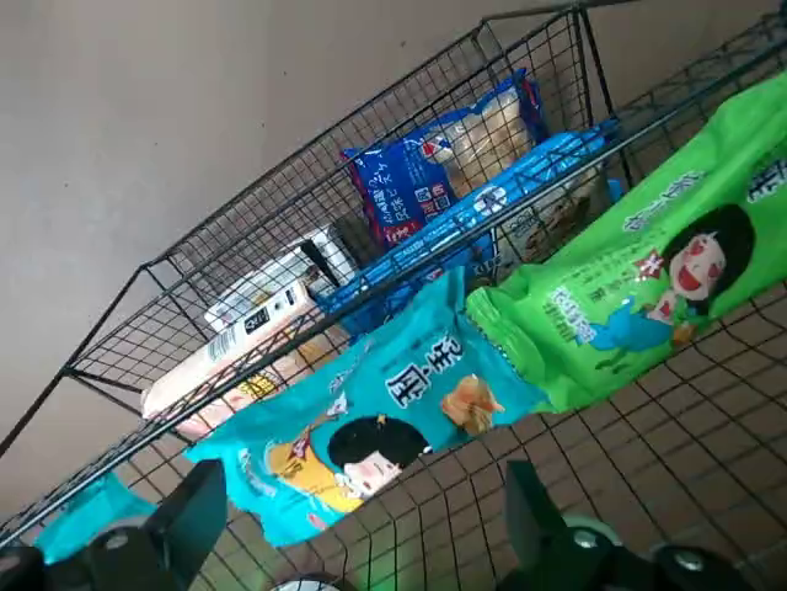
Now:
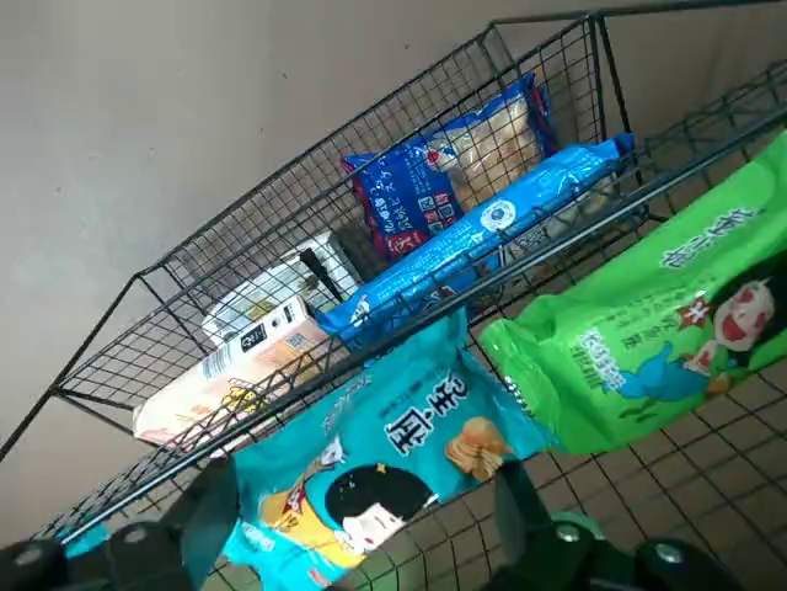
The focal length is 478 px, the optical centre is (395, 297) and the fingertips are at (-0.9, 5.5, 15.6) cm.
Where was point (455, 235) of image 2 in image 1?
[449, 220]
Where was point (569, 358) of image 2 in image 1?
[543, 315]
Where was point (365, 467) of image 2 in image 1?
[367, 418]
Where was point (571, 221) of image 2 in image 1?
[557, 204]
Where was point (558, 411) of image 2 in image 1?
[543, 370]
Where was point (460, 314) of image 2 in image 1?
[458, 281]
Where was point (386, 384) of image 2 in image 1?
[387, 343]
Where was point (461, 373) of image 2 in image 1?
[457, 335]
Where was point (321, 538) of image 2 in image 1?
[322, 483]
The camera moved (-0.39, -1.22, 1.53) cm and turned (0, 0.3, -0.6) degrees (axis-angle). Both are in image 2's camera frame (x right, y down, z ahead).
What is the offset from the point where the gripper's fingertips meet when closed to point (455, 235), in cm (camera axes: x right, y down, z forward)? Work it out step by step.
Same point in image 1: (449, 220)
Lens distortion: small, but the point shifts too little to triangulate reliably
Estimated depth ≈ 30.9 cm
Right of the camera = (x - centre x) · depth / focal length = (455 - 395) · 30.9 / 478 = 3.9 cm
Down from the camera = (y - centre y) · depth / focal length = (235 - 297) · 30.9 / 478 = -4.0 cm
From the fingertips = (right, down, depth) - fingertips = (3.9, -4.0, 30.9) - (-0.9, 5.5, 15.6) = (4.8, -9.5, 15.3) cm
If I closed now, would that point be between the fingertips? no
